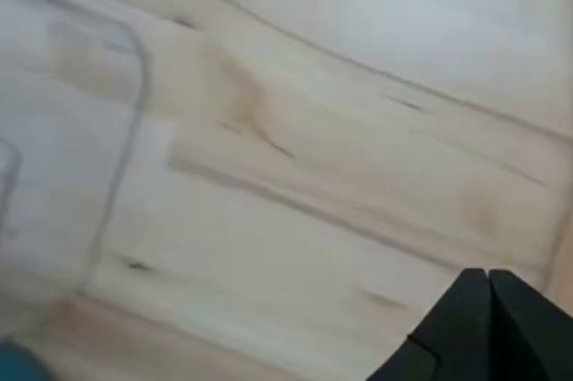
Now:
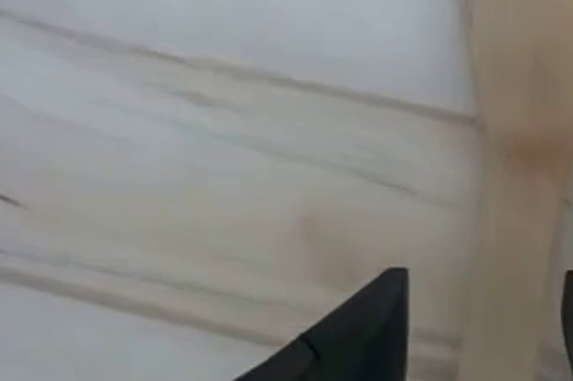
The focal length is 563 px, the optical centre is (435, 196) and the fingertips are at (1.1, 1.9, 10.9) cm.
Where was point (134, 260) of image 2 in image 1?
[361, 200]
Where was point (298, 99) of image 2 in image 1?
[475, 116]
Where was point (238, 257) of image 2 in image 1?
[425, 206]
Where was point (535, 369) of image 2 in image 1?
out of view
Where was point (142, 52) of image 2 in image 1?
[386, 75]
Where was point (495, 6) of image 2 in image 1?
out of view
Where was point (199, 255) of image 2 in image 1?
[402, 203]
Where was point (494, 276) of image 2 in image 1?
out of view
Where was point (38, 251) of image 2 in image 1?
[300, 186]
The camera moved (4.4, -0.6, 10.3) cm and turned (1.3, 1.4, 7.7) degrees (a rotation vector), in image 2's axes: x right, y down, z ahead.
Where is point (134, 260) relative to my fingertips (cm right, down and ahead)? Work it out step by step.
Same point in image 1: (361, 200)
Lens distortion: small
Without the rotation = (361, 200) rotated by (-1.3, -1.4, -7.7) degrees = (349, 224)
Disparity in x = 349 - 134 = 215 px
Pixels from centre = 349 - 435 = -86 px
Depth = (focal length · move right - pixels from centre · move ahead) / disparity = (563 · 4.4 - (-86) · 10.3) / 215 = (2477.2 - (-885.8)) / 215 = 3363 / 215 = 15.6 cm
Right of the camera = (x - centre x) · depth / focal length = (134 - 435) · 15.6 / 563 = -8.3 cm
Down from the camera = (y - centre y) · depth / focal length = (260 - 196) · 15.6 / 563 = 1.8 cm
From the fingertips = (right, down, depth) - fingertips = (-8.3, 1.8, 15.6) - (1.1, 1.9, 10.9) = (-9.4, -0.1, 4.7) cm
Between the fingers? no
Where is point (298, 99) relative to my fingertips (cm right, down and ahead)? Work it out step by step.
Same point in image 1: (475, 116)
Lens distortion: small
Without the rotation = (475, 116) rotated by (-1.3, -1.4, -7.7) degrees = (451, 125)
Disparity in x = 451 - 298 = 153 px
Pixels from centre = 451 - 435 = 16 px
Depth = (focal length · move right - pixels from centre · move ahead) / disparity = (563 · 4.4 - 16 · 10.3) / 153 = (2477.2 - 164.8) / 153 = 2312.4 / 153 = 15.1 cm
Right of the camera = (x - centre x) · depth / focal length = (298 - 435) · 15.1 / 563 = -3.7 cm
Down from the camera = (y - centre y) · depth / focal length = (99 - 196) · 15.1 / 563 = -2.6 cm
From the fingertips = (right, down, depth) - fingertips = (-3.7, -2.6, 15.1) - (1.1, 1.9, 10.9) = (-4.8, -4.5, 4.2) cm
Between the fingers? no
